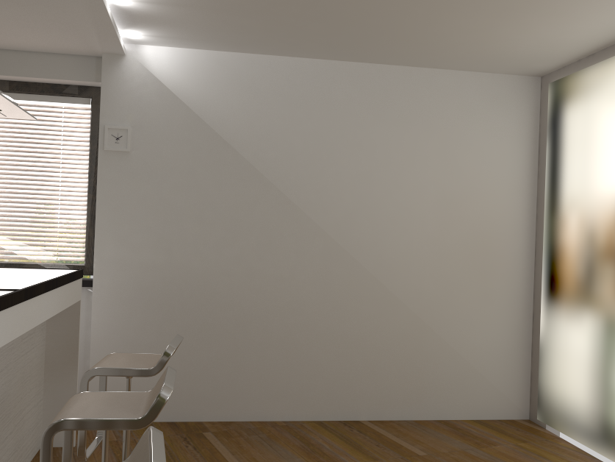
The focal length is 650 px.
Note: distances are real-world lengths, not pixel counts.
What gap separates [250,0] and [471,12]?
129 cm

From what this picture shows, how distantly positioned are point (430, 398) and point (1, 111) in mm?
3646

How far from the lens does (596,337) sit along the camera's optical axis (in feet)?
14.4

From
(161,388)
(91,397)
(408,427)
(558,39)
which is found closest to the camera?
(161,388)

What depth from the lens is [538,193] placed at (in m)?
5.24

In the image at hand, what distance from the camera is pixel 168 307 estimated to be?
4782 millimetres

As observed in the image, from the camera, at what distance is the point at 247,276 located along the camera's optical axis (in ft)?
16.0

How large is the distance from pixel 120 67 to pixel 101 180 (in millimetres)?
837

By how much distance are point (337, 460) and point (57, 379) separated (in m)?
1.85

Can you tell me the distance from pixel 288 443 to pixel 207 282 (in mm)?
1284

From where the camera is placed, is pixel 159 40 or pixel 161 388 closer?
pixel 161 388

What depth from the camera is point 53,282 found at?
3.31 metres

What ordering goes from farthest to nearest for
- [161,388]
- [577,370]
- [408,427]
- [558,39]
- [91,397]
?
[408,427]
[577,370]
[558,39]
[91,397]
[161,388]

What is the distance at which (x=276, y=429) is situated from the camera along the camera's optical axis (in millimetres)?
4712

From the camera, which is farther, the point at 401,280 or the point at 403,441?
the point at 401,280

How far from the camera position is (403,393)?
16.7 ft

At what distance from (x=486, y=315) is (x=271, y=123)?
2273 mm

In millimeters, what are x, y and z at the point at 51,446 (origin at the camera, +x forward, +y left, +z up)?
(2240, 885, -744)

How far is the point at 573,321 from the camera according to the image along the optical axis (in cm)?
466

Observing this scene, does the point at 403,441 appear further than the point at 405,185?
No

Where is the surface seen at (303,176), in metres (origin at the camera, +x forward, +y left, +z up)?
(4.95, 0.03, 0.42)

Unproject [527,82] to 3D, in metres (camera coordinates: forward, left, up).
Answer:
(5.25, -1.76, 1.19)

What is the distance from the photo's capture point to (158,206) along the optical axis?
15.6 feet
